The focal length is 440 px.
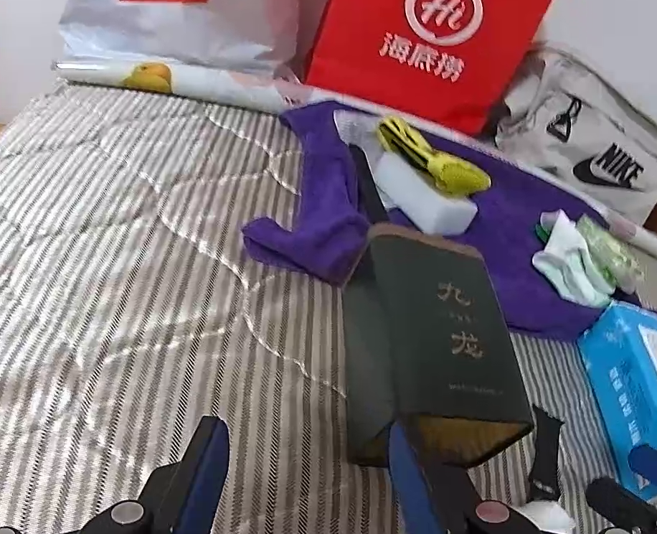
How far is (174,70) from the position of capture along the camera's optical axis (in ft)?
1.243

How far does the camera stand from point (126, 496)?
0.536 ft

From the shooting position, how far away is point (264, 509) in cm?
18.0

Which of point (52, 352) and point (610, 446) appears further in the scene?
point (610, 446)

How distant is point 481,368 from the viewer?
0.197m

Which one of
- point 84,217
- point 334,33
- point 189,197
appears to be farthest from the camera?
point 334,33

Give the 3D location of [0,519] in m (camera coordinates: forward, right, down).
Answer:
(0.131, -0.146, 0.107)

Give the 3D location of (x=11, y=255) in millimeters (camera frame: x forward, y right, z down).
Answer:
(227, -199, -13)

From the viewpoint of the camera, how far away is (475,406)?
0.181 metres

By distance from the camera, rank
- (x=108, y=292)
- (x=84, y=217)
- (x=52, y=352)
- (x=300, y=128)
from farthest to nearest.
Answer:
(x=300, y=128), (x=84, y=217), (x=108, y=292), (x=52, y=352)

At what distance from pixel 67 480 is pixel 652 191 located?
2.430 ft

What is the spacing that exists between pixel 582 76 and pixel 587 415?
41.7cm

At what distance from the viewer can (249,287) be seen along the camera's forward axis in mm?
271

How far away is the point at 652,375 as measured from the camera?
0.260 m

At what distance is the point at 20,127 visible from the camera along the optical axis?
1.016 ft

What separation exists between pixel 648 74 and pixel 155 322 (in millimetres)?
783

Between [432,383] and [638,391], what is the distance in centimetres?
20.5

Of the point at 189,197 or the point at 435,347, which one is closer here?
the point at 435,347

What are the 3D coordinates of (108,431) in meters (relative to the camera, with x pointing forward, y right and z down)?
(0.180, -0.104, 0.076)

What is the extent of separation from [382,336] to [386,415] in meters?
0.039

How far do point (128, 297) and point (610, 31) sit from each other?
27.97 inches

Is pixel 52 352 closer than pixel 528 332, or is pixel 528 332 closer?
pixel 52 352

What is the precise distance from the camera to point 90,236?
0.843ft
